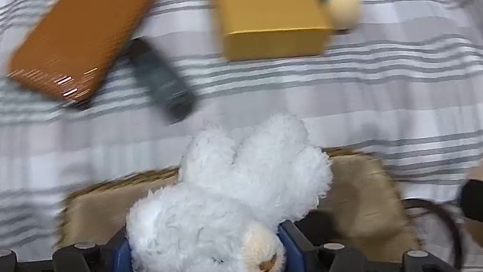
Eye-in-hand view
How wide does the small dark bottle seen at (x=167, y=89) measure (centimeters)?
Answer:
roughly 2.3 cm
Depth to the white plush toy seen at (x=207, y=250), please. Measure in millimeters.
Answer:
roughly 115 mm
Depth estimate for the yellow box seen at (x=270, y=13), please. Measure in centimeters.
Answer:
roughly 28.3 cm
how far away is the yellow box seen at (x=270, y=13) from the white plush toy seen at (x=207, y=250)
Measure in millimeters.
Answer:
roughly 217 mm
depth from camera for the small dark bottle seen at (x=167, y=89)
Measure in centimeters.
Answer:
roughly 25.4 cm
